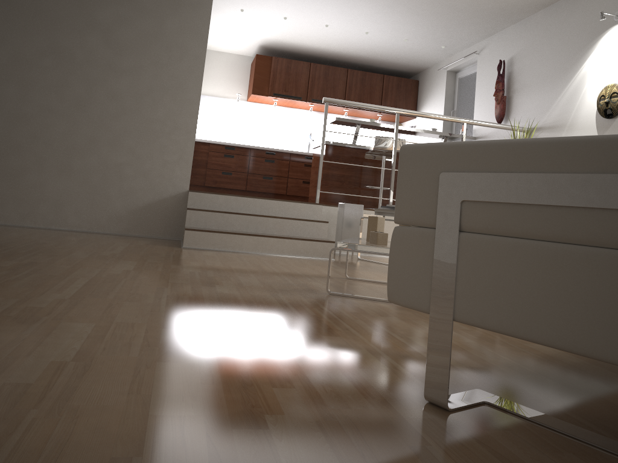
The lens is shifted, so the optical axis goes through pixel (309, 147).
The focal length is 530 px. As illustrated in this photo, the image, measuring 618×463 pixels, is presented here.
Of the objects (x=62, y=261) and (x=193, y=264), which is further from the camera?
(x=193, y=264)

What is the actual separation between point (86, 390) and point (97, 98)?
13.3 ft

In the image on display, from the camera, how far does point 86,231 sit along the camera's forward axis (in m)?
4.57

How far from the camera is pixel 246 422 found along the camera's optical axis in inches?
37.3

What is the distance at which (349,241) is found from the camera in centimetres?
266

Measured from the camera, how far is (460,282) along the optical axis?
3.68 ft

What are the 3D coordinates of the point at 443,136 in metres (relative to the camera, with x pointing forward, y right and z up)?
(6.76, 1.72, 0.13)

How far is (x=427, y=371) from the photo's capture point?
1148mm

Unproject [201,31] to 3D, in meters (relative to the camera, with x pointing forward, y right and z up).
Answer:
(4.97, -1.01, 1.09)

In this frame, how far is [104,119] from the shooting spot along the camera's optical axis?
15.4ft

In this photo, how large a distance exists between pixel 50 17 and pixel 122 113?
3.44 ft

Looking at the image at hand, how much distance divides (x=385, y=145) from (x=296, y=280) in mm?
3383

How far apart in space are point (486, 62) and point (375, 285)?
461 cm

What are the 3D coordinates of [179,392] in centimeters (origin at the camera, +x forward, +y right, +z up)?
(106, -26, -49)

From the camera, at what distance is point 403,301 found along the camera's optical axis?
1.23 metres

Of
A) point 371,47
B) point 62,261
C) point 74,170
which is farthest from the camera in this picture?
point 371,47

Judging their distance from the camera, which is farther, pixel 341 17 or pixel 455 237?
pixel 341 17

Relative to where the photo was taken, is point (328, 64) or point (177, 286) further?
point (328, 64)

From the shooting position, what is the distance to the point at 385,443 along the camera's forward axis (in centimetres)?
92

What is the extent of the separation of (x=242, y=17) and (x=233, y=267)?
454 cm

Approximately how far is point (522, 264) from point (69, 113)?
443 cm

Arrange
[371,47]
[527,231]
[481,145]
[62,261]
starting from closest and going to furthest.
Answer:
[527,231] → [481,145] → [62,261] → [371,47]

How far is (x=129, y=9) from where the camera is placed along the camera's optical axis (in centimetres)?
484
